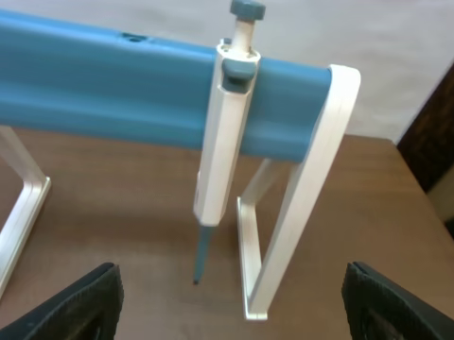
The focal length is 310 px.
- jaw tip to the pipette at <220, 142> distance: 11.6 centimetres
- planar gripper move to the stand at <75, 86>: left: 10.3 centimetres and up: 2.9 centimetres
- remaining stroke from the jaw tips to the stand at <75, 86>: 12.4 centimetres
